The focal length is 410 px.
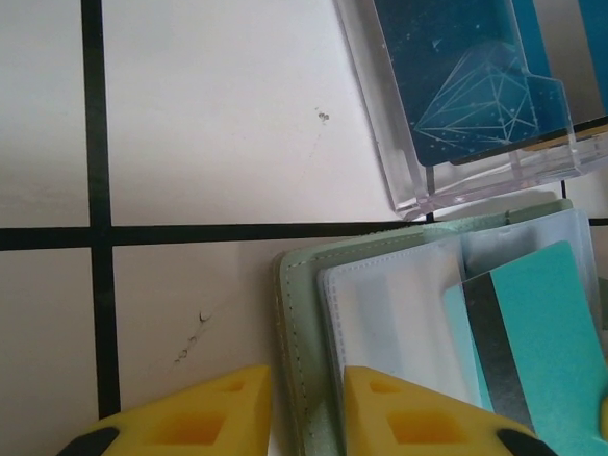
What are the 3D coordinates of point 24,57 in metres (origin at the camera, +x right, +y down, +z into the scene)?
(-0.052, -0.032, 0.076)

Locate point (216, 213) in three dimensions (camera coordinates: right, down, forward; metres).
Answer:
(-0.020, -0.003, 0.094)

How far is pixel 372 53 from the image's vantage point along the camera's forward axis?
0.127 meters

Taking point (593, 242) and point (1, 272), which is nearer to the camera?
point (1, 272)

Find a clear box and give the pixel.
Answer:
[471,86]

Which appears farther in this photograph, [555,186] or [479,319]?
[555,186]

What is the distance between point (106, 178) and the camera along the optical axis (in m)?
0.082

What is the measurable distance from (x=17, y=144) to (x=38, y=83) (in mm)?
12

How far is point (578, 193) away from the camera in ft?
0.670

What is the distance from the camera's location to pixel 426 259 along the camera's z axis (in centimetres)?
12.1

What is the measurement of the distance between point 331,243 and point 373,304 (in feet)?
0.064

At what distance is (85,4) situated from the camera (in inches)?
3.28

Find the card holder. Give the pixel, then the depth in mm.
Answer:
[294,326], 100 mm

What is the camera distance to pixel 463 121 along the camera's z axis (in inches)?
4.51

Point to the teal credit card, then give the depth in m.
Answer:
(538,342), 0.130 m

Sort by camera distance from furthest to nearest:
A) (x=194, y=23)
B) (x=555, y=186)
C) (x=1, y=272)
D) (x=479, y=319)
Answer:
(x=555, y=186), (x=479, y=319), (x=194, y=23), (x=1, y=272)

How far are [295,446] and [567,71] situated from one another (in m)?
0.114

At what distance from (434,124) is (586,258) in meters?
0.104

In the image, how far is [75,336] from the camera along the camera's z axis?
0.249ft

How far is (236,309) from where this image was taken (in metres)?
0.095
